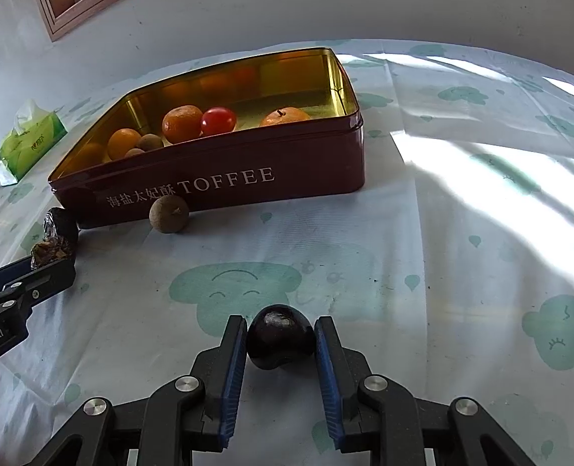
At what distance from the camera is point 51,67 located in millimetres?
708

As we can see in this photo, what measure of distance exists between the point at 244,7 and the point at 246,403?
70.8 cm

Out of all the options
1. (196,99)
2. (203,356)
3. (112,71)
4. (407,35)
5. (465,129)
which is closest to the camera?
(203,356)

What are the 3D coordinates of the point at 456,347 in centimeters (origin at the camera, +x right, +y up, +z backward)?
(7.2, -4.8, -11.0)

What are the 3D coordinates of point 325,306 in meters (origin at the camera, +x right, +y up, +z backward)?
(0.017, -0.033, -0.137)

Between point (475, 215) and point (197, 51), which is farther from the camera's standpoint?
point (197, 51)

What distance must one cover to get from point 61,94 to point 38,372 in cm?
109.0

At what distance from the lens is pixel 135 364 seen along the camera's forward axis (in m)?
0.128

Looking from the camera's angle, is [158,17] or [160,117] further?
[158,17]

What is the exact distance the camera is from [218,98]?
0.309 meters

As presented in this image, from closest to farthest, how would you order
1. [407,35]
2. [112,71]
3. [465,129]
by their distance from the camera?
[465,129] → [407,35] → [112,71]

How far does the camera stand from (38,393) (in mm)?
117

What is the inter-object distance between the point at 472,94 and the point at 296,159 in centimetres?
24.7

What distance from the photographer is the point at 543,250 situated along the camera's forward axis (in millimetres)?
131

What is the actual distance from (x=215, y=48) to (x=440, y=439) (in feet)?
2.545

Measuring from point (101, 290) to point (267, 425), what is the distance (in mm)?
131

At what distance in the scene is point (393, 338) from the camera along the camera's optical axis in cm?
12.0

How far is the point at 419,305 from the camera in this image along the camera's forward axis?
128mm

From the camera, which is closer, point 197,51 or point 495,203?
point 495,203

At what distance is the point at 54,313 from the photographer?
15.9 centimetres

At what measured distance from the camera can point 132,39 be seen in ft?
2.056

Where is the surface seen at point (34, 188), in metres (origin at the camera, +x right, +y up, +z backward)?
(-0.338, 0.065, -0.309)

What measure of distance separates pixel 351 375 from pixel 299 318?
0.037 metres
